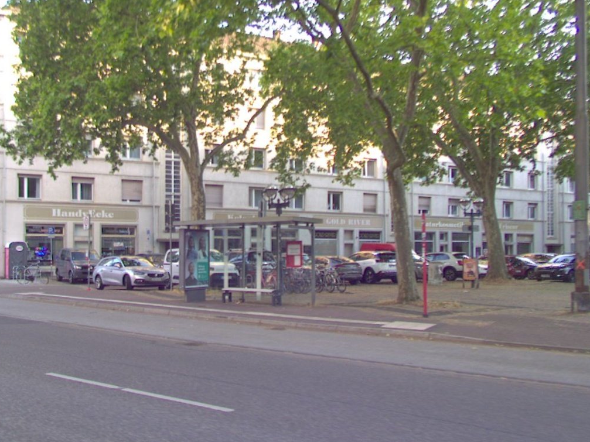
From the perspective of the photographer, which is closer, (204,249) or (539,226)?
(204,249)

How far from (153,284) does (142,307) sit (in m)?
6.15

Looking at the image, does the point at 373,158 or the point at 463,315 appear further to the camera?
the point at 373,158

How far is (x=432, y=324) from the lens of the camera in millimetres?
13399

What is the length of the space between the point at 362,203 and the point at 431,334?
3990 cm

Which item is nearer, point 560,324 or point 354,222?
point 560,324

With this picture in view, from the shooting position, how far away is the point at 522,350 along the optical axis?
36.4ft

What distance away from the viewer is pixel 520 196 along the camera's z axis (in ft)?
211

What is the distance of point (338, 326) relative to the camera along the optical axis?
43.4ft

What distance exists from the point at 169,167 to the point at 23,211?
36.1 ft

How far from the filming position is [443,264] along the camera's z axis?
2913 cm

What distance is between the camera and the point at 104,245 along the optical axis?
38327 mm

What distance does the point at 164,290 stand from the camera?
77.8 feet

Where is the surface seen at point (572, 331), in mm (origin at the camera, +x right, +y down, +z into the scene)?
(5247, 2098, 12530)

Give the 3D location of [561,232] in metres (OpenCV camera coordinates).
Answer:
(27.28, 1.29, 68.05)

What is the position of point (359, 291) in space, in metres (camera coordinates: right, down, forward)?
(2.61, 2.89, 25.60)

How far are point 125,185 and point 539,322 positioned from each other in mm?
31134

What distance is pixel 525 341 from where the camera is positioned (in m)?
11.6

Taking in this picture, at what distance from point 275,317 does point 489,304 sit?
276 inches

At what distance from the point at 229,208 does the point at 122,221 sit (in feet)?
28.7

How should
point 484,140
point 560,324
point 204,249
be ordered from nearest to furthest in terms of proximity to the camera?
point 560,324, point 204,249, point 484,140

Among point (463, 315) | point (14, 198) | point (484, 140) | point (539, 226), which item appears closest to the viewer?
point (463, 315)

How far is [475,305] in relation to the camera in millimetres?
17938
